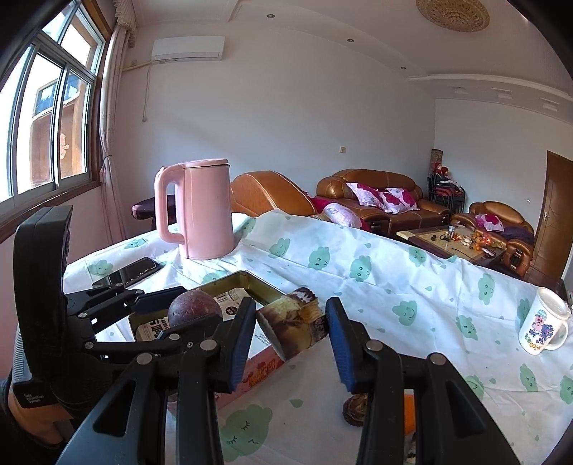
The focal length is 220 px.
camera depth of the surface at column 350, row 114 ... 2.64 m
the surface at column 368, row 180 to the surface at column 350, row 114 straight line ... 1.01 m
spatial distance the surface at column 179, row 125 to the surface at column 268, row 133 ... 1.02 m
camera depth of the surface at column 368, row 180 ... 2.80 m
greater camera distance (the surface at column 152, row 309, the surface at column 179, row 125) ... the surface at column 179, row 125
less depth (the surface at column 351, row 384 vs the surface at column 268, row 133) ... the surface at column 351, row 384
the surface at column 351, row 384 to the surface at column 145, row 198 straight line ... 2.54 m
